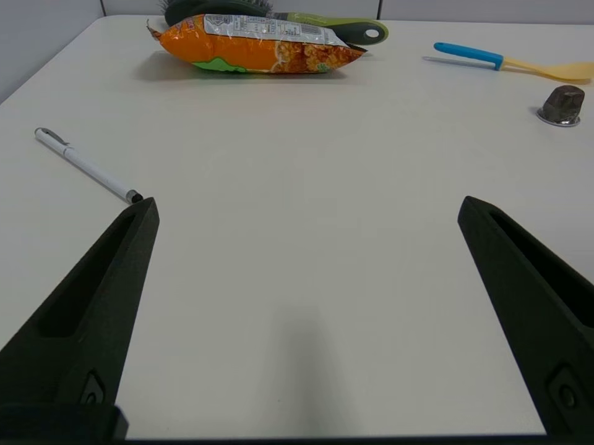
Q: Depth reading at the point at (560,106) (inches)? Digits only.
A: 14.3
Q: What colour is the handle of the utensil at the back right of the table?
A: Blue.
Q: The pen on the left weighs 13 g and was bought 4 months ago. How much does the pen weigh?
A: The pen weighs 13 g.
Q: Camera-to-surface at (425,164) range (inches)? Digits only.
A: 12.5
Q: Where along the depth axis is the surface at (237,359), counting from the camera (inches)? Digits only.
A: 7.4
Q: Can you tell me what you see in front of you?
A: I see a pale tabletop between two dark gripper fingers, with an orange snack packet in front of a brush at the back, a white pen on the left, and a blue-handled utensil and a small dark cup-shaped object on the right.
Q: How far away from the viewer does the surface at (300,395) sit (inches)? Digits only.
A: 7.0
